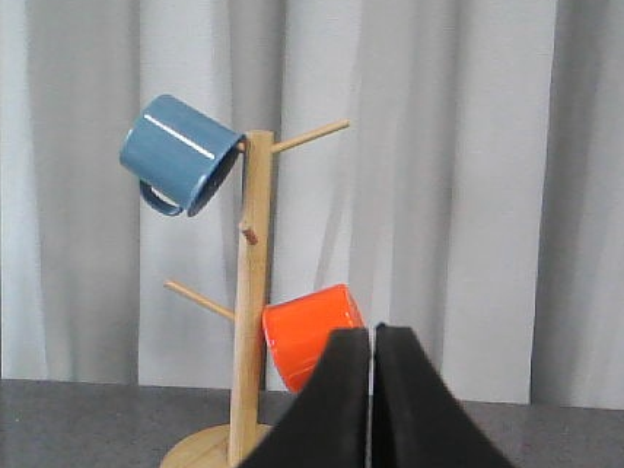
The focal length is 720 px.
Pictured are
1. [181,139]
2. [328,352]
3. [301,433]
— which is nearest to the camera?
[301,433]

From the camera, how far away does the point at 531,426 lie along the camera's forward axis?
707mm

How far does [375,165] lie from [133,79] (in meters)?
0.250

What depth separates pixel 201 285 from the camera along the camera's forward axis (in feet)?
2.413

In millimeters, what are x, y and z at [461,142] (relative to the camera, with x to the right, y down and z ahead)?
(145, -89, 684)

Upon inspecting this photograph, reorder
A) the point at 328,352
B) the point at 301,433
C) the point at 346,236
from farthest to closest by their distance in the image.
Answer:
the point at 346,236 > the point at 328,352 > the point at 301,433

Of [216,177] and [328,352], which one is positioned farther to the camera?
[216,177]

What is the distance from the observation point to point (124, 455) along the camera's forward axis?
64.1 centimetres

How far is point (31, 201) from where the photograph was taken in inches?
28.22

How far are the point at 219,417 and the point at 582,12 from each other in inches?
20.39

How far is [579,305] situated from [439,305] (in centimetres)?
14.3

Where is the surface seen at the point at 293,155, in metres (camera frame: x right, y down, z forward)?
(-0.017, -0.076, 0.693)

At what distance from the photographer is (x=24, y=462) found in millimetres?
626

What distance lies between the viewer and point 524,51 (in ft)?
2.139

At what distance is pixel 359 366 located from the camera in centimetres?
9.8

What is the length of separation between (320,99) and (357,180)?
0.279 feet

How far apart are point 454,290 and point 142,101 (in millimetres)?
360

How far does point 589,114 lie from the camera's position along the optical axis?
0.676 m

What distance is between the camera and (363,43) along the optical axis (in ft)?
2.162

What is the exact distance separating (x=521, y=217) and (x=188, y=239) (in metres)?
0.329

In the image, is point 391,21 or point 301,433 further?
point 391,21

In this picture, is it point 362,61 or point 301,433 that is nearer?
point 301,433

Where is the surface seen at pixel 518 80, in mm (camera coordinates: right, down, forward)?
(194, -144, 658)
